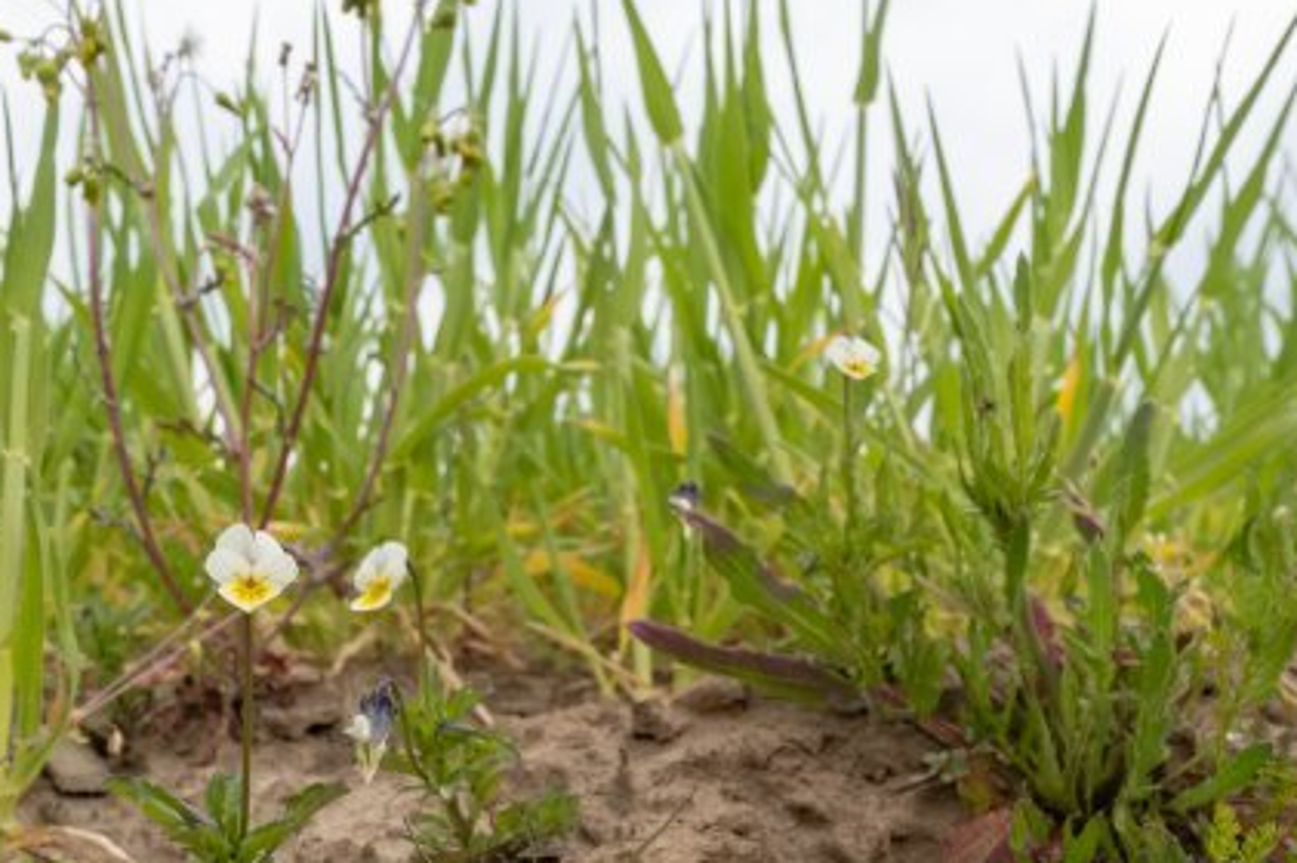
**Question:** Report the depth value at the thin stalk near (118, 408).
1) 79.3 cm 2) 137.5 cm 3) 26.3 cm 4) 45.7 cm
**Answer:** 4

